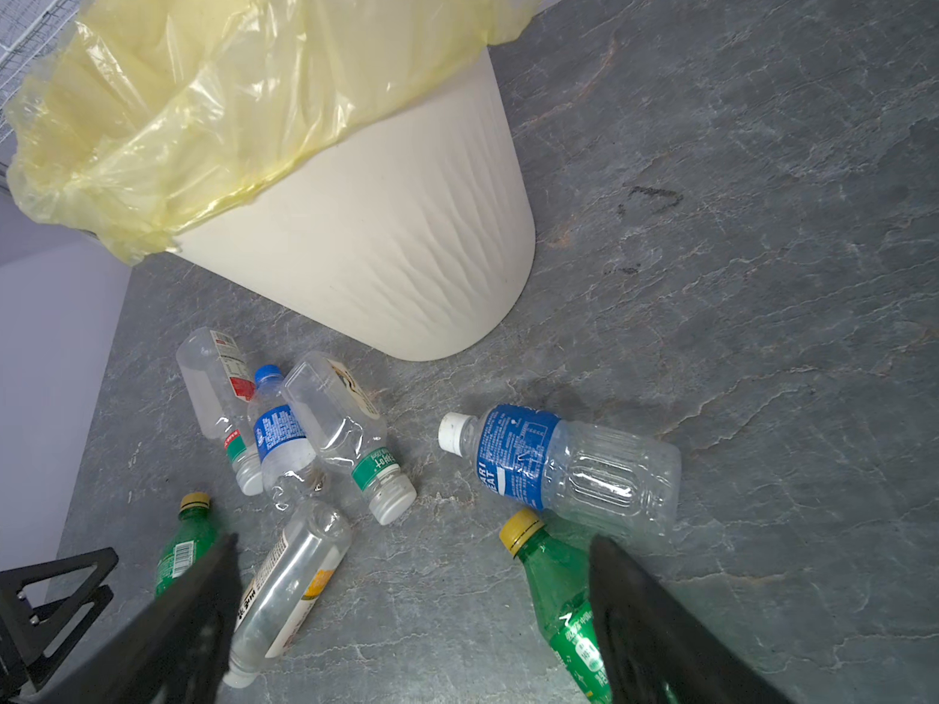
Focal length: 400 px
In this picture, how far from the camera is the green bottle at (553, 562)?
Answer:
approximately 261 millimetres
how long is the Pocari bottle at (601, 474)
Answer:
approximately 160 millimetres
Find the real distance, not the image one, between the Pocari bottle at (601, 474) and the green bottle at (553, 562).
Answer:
approximately 63 millimetres
